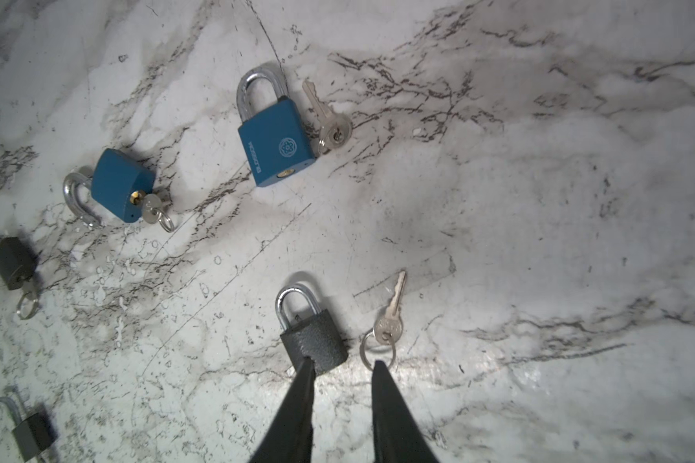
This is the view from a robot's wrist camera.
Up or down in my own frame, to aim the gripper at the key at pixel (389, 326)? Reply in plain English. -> It's down in the gripper's frame.
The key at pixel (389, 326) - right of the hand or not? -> Yes
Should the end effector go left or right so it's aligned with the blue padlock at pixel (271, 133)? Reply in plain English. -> My answer: left.
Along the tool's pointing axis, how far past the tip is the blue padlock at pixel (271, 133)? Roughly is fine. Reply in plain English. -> Estimated 4 in.
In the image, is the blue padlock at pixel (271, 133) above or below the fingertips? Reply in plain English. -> In the image, the blue padlock at pixel (271, 133) is above the fingertips.
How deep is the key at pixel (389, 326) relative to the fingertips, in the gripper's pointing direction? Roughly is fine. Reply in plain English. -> 2 in.
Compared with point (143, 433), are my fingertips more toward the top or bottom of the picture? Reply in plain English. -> The fingertips are nearer the top of the picture than point (143, 433).
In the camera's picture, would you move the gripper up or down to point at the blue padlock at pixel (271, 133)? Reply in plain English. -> Up, in the camera frame.
